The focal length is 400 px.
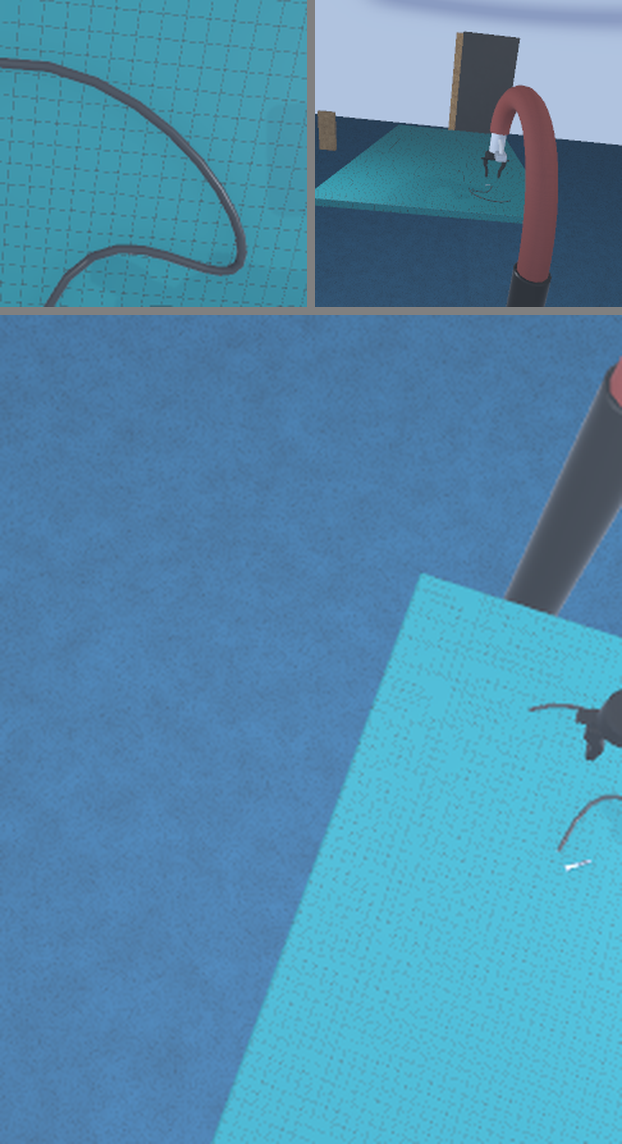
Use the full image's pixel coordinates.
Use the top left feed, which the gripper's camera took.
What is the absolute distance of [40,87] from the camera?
6.26 inches

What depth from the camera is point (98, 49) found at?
162 millimetres

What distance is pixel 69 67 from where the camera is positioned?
160 mm

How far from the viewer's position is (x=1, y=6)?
0.492 ft

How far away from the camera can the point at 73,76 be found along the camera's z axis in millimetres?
158

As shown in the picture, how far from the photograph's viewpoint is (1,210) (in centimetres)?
16.4

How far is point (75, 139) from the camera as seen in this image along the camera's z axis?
0.166 meters
